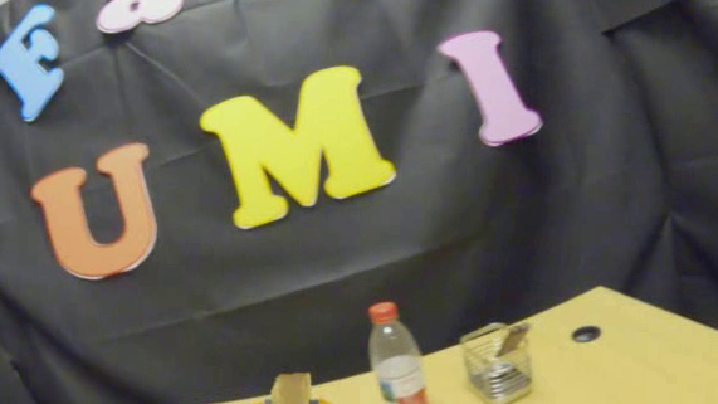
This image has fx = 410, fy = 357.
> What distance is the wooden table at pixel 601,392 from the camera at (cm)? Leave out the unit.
42.3
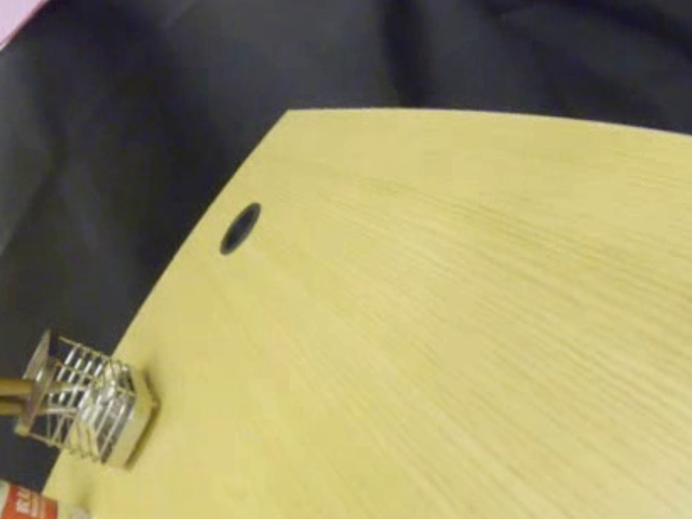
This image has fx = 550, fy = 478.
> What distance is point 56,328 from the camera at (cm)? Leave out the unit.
71.0
